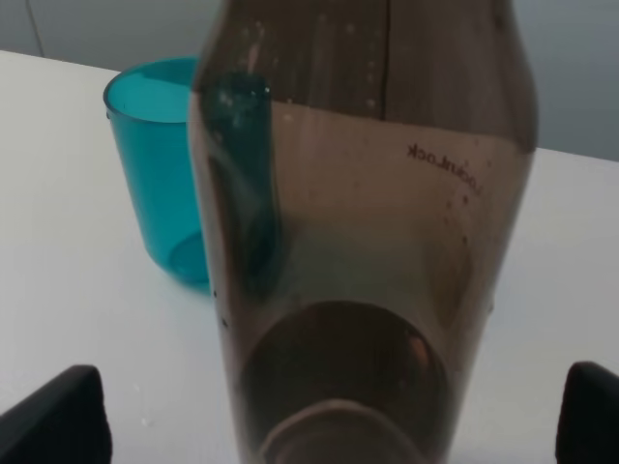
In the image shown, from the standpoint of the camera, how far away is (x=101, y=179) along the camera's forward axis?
34.3 centimetres

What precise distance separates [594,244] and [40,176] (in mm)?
312

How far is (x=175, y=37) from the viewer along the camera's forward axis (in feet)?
1.87

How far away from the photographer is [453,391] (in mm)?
245

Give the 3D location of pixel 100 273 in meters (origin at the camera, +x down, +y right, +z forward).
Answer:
(0.020, -0.103, 0.290)

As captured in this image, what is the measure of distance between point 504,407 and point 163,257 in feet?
0.53

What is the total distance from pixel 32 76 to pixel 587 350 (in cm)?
39.9

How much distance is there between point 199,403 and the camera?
236 millimetres

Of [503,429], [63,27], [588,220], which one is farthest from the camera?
[63,27]

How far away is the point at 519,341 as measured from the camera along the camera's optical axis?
0.868 ft

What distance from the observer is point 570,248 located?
0.31m

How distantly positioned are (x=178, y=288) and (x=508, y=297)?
6.22 inches

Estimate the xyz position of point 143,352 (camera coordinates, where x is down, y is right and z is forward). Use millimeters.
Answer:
(51, -72, 254)

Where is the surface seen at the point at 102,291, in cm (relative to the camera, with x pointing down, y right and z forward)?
(2.8, -9.9, 28.1)

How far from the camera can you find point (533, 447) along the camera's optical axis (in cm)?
22.8

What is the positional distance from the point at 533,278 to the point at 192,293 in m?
0.17

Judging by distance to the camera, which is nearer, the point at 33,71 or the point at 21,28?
the point at 33,71

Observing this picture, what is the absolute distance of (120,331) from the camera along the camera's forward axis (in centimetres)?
26.4

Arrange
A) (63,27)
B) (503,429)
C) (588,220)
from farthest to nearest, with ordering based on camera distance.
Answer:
1. (63,27)
2. (588,220)
3. (503,429)

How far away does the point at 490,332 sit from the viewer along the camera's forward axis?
0.882 feet

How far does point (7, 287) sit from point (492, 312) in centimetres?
22.9

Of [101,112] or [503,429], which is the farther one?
[101,112]

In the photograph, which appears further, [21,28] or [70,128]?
[21,28]
